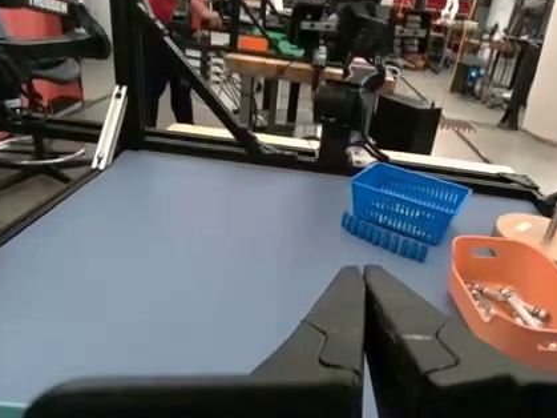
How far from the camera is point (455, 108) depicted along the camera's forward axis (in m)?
4.572

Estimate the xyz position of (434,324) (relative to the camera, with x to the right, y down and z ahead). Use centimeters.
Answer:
(2.7, 2.0, 7.1)

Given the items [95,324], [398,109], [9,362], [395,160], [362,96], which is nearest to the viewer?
[9,362]

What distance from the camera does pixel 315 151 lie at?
813 millimetres

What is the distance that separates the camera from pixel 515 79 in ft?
13.911

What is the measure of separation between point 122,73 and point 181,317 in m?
0.512

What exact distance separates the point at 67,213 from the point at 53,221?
2.2cm

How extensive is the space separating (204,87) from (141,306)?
0.455 metres

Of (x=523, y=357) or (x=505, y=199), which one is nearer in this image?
(x=523, y=357)

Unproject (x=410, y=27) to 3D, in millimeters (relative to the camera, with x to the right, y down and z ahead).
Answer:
(175, -240, 566)

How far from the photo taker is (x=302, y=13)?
1.809ft

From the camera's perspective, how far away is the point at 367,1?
551mm

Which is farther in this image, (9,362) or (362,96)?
(362,96)

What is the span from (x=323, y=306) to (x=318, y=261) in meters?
0.426

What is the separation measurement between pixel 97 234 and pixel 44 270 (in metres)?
0.080

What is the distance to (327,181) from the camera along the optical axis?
72.9 cm

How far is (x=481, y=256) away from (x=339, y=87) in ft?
1.177

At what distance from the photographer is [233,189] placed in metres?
0.662

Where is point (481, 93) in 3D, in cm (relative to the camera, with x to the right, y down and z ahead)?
(220.8, -124.8, 454.5)

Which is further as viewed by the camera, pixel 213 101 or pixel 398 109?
pixel 398 109

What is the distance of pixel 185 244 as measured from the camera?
1.681 feet

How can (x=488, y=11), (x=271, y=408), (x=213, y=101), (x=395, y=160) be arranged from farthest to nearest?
1. (x=488, y=11)
2. (x=395, y=160)
3. (x=213, y=101)
4. (x=271, y=408)

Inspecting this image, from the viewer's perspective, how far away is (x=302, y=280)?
1.528ft
